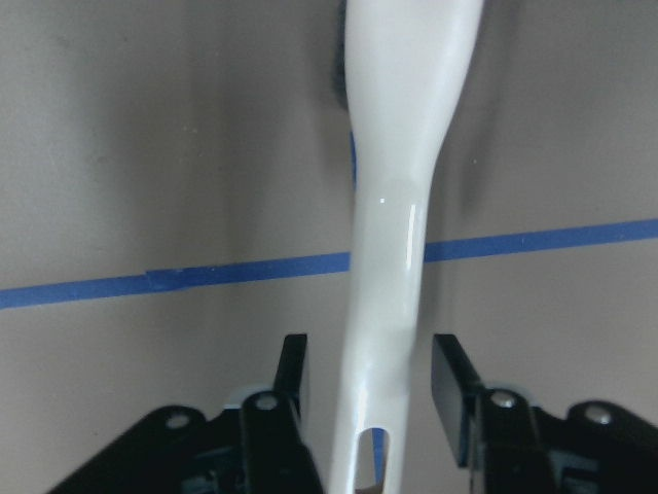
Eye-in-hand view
The distance from the camera to the surface at column 462, row 461 is 12.0 cm.
The depth gap between the surface at column 107, row 98 and the farther surface at column 244, row 317 is 4.4 cm.
In the real scene, the surface at column 107, row 98 and the surface at column 462, row 461 are separated by 17.8 cm, point to point.
The surface at column 244, row 317 and the surface at column 327, row 466 are 10.8 cm apart.
